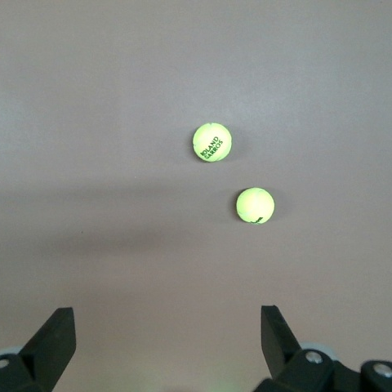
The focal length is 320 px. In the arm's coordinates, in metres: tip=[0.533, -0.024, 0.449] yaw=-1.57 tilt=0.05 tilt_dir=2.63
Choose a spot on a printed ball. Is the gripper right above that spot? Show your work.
Printed ball: pixel (213, 143)
Where the gripper would land: (186, 190)
Offset right in the image ≈ 0.048 m
Offset up in the image ≈ 0.089 m
Image right, in the arm's axes = (cos(yaw), sin(yaw)) = (cos(-1.57), sin(-1.57)) = (0.001, -1.000)
Image up, in the arm's axes = (-sin(yaw), cos(yaw)) = (1.000, 0.001)
Move = offset right × image right + offset up × image up = 0.048 × (0.001, -1.000) + 0.089 × (1.000, 0.001) = (0.089, -0.048) m
Goal = tip + move = (0.533, -0.024) + (0.089, -0.048) = (0.622, -0.072) m
Distance to move = √(0.089² + (-0.048)²) = 0.101 m
Lined up (within 0.02 m)? 0.101 ≥ 0.02, so no
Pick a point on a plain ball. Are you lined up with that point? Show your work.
Plain ball: pixel (254, 204)
Where the gripper would land: (186, 190)
Offset right in the image ≈ 0.121 m
Offset up in the image ≈ -0.020 m
Image right, in the arm's axes = (cos(yaw), sin(yaw)) = (cos(-1.57), sin(-1.57)) = (0.001, -1.000)
Image up, in the arm's axes = (-sin(yaw), cos(yaw)) = (1.000, 0.001)
Move = offset right × image right + offset up × image up = 0.121 × (0.001, -1.000) + (-0.020) × (1.000, 0.001) = (-0.020, -0.121) m
Goal = tip + move = (0.533, -0.024) + (-0.020, -0.121) = (0.513, -0.145) m
Distance to move = √((-0.020)² + (-0.121)²) = 0.123 m
Lined up (within 0.02 m)? 0.123 ≥ 0.02, so no
